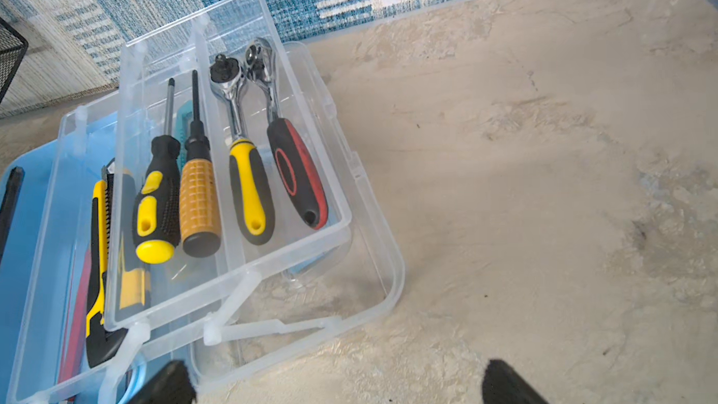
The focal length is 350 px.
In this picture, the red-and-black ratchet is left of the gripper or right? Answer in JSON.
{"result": "left"}
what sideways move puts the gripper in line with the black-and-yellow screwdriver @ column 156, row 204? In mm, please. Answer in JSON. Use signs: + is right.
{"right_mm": -97}
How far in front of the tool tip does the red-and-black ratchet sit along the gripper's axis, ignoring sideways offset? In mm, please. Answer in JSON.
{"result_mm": 114}
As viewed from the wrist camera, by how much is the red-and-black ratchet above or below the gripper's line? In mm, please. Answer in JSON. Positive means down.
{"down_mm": -12}
